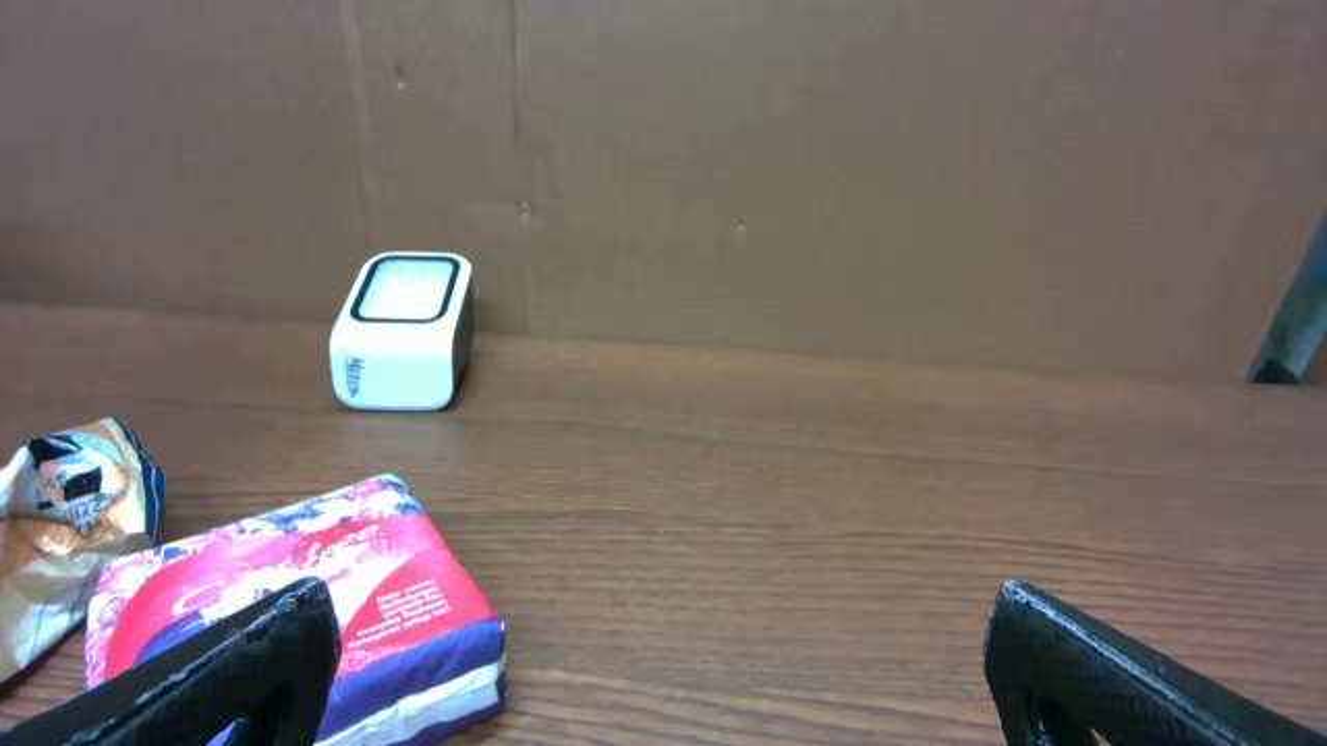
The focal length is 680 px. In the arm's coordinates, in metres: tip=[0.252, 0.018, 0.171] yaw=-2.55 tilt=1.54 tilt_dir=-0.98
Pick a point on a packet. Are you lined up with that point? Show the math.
Packet: at (79, 477)
Going straight down, the gripper lands: below the image
Error right in the image ~ -0.266 m
Error up in the image ~ 0.183 m
Image right, in the arm's axes = (cos(yaw), sin(yaw)) = (cos(-2.55), sin(-2.55)) = (-0.830, -0.558)
Image up, in the arm's axes = (-sin(yaw), cos(yaw)) = (0.558, -0.830)
Move = error right * image right + error up * image up = -0.266 * (-0.830, -0.558) + 0.183 * (0.558, -0.830) = (0.323, -0.003) m
Target = tip + move = (0.252, 0.018) + (0.323, -0.003) = (0.575, 0.015) m
Distance to move = sqrt(0.323**2 + (-0.003)**2) = 0.323 m
Lined up (within 0.02 m)? 0.323 >= 0.02, so no
